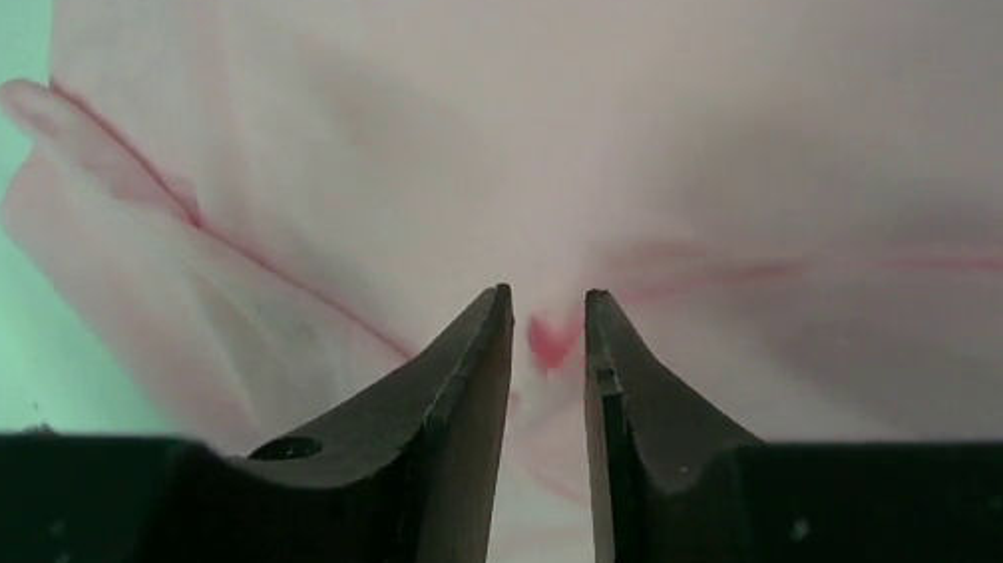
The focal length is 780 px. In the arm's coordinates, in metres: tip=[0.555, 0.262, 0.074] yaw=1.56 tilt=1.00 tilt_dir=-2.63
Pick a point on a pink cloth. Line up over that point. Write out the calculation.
Pink cloth: at (554, 14)
Spot straight below the gripper: (676, 280)
Gap right in the picture ≈ -0.035 m
Gap up in the picture ≈ 0.066 m
Picture right, in the arm's axes = (cos(yaw), sin(yaw)) = (cos(1.56), sin(1.56)) = (0.011, 1.000)
Picture up, in the arm's axes = (-sin(yaw), cos(yaw)) = (-1.000, 0.011)
Move = gap right · picture right + gap up · picture up = -0.035 · (0.011, 1.000) + 0.066 · (-1.000, 0.011) = (-0.066, -0.034) m
Goal = tip + move = (0.555, 0.262) + (-0.066, -0.034) = (0.489, 0.228) m
Length of the move = √((-0.066)² + (-0.034)²) = 0.074 m
Lined up before moving (within 0.02 m)? 0.074 ≥ 0.02, so no
